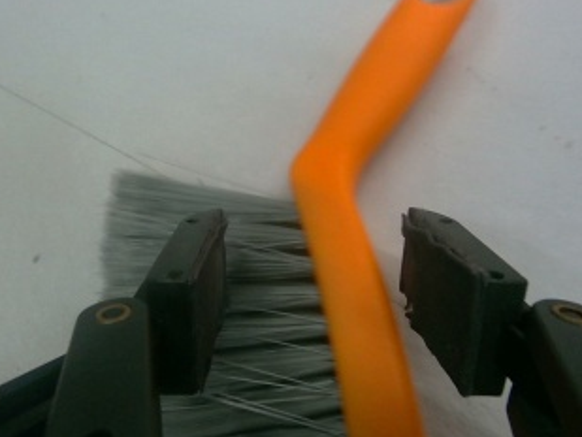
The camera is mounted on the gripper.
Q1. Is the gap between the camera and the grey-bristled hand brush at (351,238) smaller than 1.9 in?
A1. no

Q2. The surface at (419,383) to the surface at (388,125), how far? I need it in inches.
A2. Roughly 2.9 in.

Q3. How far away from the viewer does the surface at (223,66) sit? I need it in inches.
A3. 6.4 in or so.

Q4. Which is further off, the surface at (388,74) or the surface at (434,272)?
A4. The surface at (388,74) sits farther back.

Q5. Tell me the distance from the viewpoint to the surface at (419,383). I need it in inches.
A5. Around 4.0 in.

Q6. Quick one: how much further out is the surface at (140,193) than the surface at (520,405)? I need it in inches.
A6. Around 3.0 in deeper.

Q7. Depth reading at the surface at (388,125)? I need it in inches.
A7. I'd estimate 5.1 in.

